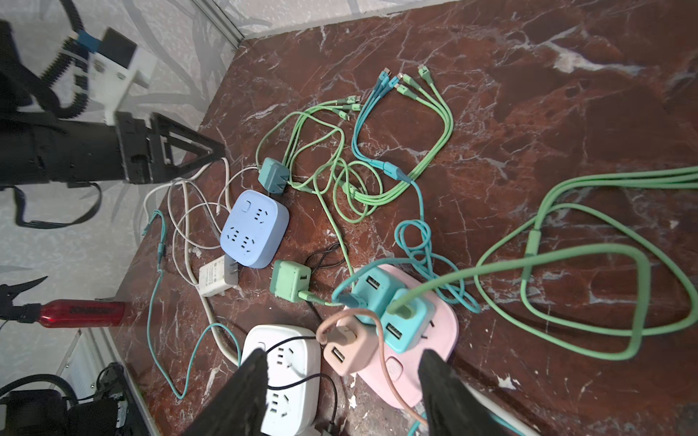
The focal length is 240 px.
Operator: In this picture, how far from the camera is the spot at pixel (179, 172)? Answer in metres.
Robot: 0.271 meters
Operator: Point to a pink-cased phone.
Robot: not in view
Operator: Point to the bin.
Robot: no bin visible
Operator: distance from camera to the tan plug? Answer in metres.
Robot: 0.195 meters
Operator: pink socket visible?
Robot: yep
